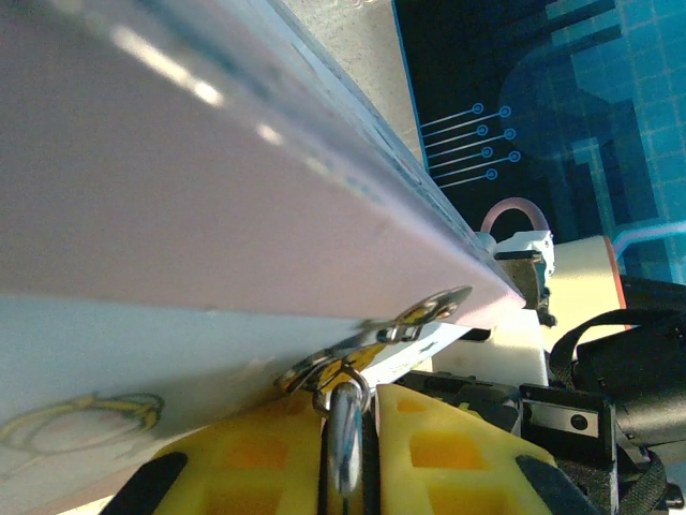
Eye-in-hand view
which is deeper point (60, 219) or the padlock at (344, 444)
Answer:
The padlock at (344, 444)
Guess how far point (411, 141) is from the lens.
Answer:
About 59.5 centimetres
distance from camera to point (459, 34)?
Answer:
About 68.3 centimetres
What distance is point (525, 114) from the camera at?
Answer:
About 64.4 centimetres
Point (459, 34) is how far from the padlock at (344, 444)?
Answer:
About 76.0 centimetres
